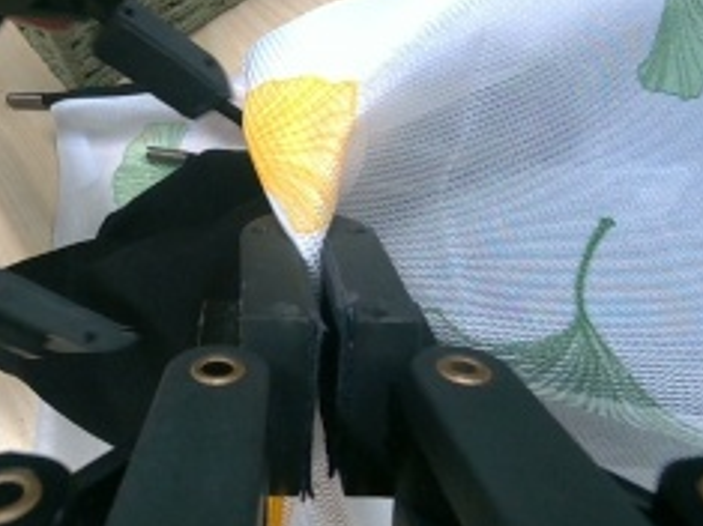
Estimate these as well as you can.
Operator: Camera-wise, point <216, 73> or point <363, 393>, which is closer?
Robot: point <363, 393>
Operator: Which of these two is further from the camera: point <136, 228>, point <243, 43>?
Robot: point <243, 43>
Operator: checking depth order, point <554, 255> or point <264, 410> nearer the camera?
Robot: point <264, 410>
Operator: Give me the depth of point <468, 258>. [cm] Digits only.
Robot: 20.2
